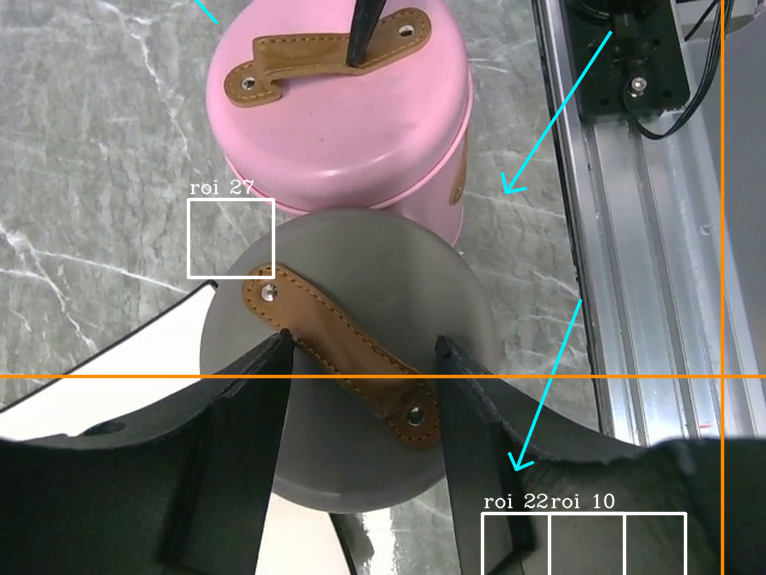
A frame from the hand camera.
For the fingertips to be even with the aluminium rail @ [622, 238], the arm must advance 14.2 cm.
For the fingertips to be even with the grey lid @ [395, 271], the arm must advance 2.4 cm.
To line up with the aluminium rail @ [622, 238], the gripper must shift right.
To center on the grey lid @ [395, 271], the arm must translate right.
